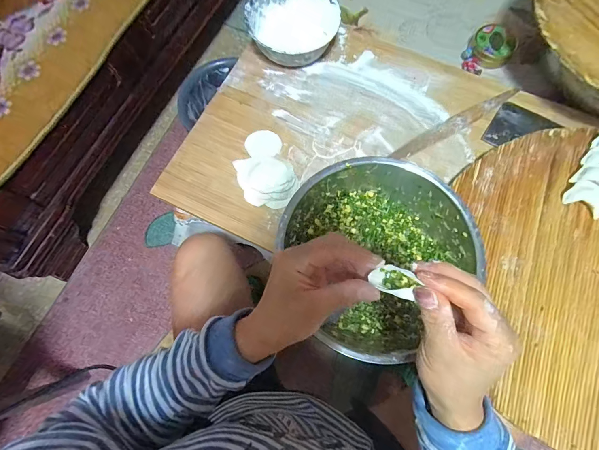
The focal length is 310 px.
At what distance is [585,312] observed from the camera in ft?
1.398

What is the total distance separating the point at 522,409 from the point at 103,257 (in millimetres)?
1077

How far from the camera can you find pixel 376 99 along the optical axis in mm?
552

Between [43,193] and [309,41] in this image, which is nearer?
[309,41]

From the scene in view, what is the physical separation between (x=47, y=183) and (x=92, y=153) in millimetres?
139

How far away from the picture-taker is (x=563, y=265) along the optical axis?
443 mm

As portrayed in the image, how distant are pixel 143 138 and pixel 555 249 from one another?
3.823ft

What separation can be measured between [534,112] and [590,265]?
0.268m

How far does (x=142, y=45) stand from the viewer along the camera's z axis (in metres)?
0.881

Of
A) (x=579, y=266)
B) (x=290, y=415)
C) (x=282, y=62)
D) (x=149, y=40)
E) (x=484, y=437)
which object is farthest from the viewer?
(x=149, y=40)

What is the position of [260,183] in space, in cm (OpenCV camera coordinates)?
(-6.0, -6.4, 47.6)

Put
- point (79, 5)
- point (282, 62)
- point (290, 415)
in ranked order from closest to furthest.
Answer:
point (290, 415) < point (282, 62) < point (79, 5)

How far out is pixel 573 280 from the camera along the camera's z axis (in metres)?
0.438

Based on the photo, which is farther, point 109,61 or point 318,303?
point 109,61

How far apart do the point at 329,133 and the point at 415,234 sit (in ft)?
0.729

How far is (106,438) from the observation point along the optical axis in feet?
0.842

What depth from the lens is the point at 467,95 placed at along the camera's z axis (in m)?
0.539

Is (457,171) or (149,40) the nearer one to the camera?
(457,171)

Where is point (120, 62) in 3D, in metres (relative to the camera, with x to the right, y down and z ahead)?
(-0.478, -0.434, 0.831)

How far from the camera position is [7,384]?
87.9 centimetres

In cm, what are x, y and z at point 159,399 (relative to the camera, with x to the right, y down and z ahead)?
(-12.7, 15.9, 28.3)

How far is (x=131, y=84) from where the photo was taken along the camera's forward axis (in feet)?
2.950

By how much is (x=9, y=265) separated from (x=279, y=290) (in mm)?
866
